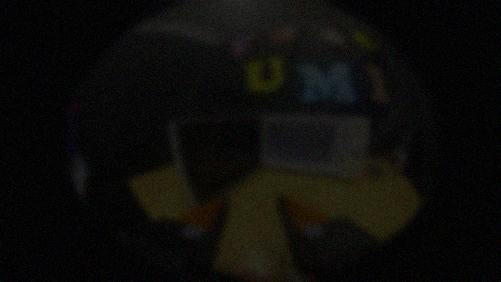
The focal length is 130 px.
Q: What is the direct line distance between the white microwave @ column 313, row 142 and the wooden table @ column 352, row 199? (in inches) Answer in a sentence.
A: That's roughly 15.5 inches.
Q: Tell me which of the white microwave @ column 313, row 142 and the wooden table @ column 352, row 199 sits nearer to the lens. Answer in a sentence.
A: The wooden table is closer.
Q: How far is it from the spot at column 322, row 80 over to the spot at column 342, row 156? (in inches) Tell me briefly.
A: ~21.5 inches
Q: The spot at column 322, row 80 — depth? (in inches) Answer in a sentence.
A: The spot at column 322, row 80 sits about 23.1 inches away.
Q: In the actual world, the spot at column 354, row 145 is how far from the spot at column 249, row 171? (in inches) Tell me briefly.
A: roughly 14.8 inches
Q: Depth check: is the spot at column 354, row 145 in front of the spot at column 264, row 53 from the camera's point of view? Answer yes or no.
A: yes
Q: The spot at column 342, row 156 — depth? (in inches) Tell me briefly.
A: Roughly 14.4 inches from the viewpoint.
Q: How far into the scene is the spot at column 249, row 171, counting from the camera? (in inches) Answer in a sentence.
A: It's roughly 17.7 inches from the lens.
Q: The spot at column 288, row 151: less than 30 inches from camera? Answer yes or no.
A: yes
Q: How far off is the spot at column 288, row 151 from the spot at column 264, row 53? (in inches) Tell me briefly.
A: Straight line: 33.9 inches.
